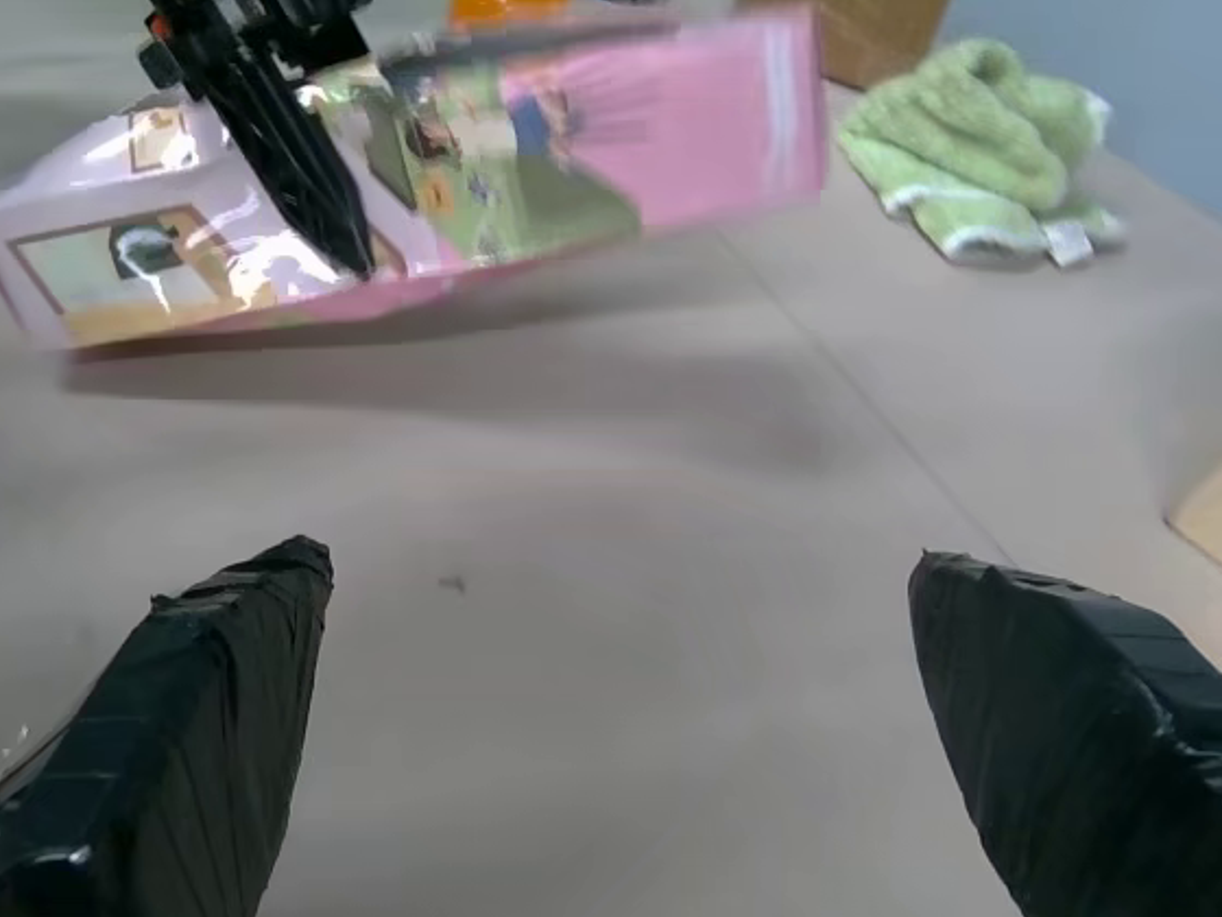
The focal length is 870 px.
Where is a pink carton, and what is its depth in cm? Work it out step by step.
Pixel: (524, 149)
Edge pixels: (382, 62), (424, 303)
Size in the image = √((424 - 382)² + (303 - 62)²) = 245 px
Real size ≈ 8.0 cm
Distance from the camera = focal length · real size / size in the image = 870 · 8.0 / 245 = 28.4 cm
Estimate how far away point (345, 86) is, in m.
0.279
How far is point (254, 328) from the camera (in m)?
0.329
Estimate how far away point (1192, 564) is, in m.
0.327
